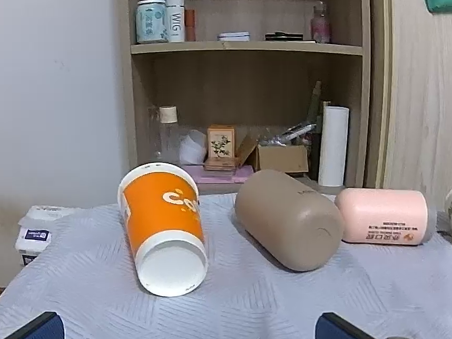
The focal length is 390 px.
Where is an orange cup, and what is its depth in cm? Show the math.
Position in the image: (158, 194)
Opposite edges: (128, 239), (200, 219)
Size in the image = sqrt((200 - 128)**2 + (239 - 219)**2) = 75 px
Real size ~ 6.6 cm
Distance = focal length * real size / size in the image = 390 * 6.6 / 75 = 34.3 cm
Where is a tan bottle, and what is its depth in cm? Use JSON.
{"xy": [299, 225], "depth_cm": 33.5}
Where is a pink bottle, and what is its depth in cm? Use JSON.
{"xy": [378, 216], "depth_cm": 38.0}
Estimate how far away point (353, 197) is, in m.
0.393
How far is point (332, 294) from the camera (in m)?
0.319
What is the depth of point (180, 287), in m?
0.331
